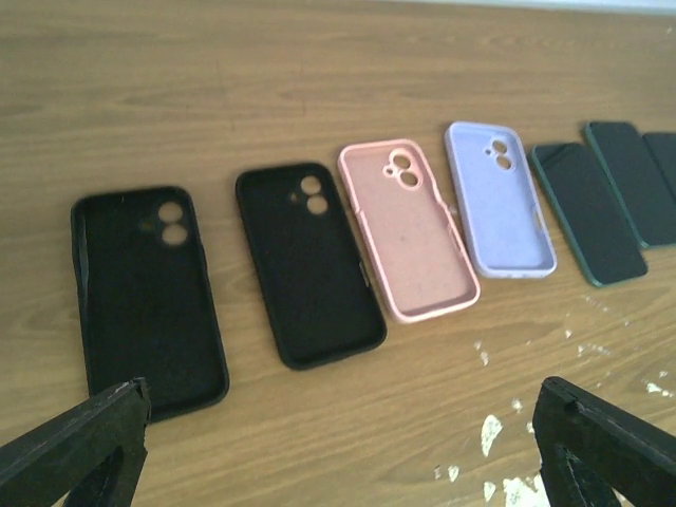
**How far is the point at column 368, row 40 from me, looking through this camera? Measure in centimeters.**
I'd say 41.2 centimeters.

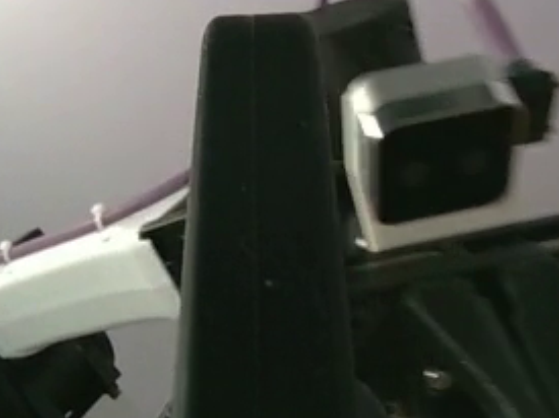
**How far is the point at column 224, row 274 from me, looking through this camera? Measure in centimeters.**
I'd say 7.0 centimeters.

